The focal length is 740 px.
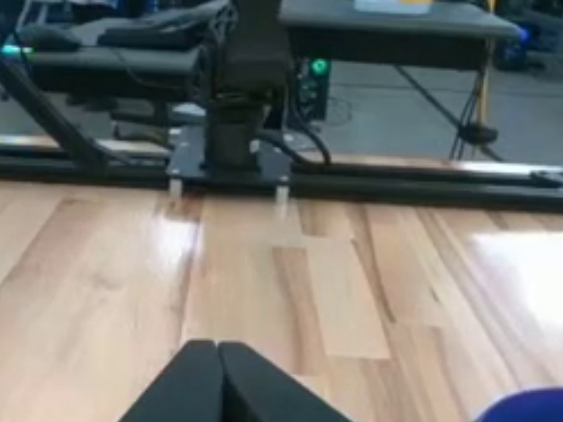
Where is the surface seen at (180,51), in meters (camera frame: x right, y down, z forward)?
(-0.169, -0.261, 1.206)

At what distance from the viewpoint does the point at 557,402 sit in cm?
33.4

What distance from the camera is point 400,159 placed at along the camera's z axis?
876 mm

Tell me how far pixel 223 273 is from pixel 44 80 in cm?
67.9

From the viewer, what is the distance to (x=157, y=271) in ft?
1.847

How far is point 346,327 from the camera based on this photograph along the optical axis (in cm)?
51.4

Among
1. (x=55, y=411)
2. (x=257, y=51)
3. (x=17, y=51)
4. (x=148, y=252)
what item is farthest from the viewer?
(x=17, y=51)

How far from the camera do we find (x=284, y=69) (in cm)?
70.5

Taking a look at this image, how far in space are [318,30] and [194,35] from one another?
25.3 cm

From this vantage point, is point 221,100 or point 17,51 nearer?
point 221,100

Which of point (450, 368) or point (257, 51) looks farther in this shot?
point (257, 51)

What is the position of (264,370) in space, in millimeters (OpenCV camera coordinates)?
(-2, 20, 93)

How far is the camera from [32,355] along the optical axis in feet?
1.421

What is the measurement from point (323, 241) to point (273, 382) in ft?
1.861

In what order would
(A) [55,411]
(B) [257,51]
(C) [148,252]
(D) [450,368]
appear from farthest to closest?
(B) [257,51] → (C) [148,252] → (D) [450,368] → (A) [55,411]

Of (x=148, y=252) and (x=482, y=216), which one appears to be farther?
(x=482, y=216)

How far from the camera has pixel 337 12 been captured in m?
1.093

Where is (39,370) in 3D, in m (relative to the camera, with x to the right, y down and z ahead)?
(-0.144, 0.095, 0.418)

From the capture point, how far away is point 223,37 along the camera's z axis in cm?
69.1

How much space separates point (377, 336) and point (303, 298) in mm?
67

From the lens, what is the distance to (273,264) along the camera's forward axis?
0.598 metres

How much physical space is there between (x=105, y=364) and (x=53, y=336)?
46 millimetres

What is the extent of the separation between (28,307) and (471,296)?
1.073 feet
